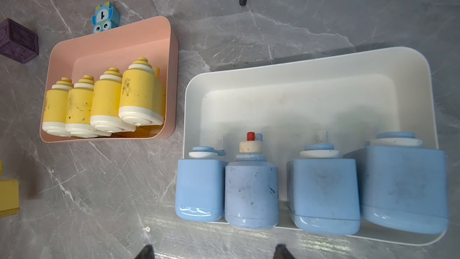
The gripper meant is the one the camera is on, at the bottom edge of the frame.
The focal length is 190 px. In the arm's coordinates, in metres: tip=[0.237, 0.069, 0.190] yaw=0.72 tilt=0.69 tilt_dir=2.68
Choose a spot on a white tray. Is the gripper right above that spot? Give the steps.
White tray: at (353, 94)
Spot straight below the gripper: (244, 220)
Error right in the picture ~ 0.129 m
Error up in the picture ~ 0.136 m
Picture right, in the arm's axes = (cos(yaw), sin(yaw)) = (cos(0.72), sin(0.72)) = (0.752, 0.659)
Picture up, in the arm's axes = (-sin(yaw), cos(yaw)) = (-0.659, 0.752)
Move = error right * picture right + error up * picture up = 0.129 * (0.752, 0.659) + 0.136 * (-0.659, 0.752) = (0.007, 0.187) m
Goal = tip + move = (0.237, 0.069) + (0.007, 0.187) = (0.244, 0.256) m
Length of the move = sqrt(0.007**2 + 0.187**2) = 0.187 m
Lined up (within 0.02 m)? 0.187 >= 0.02, so no
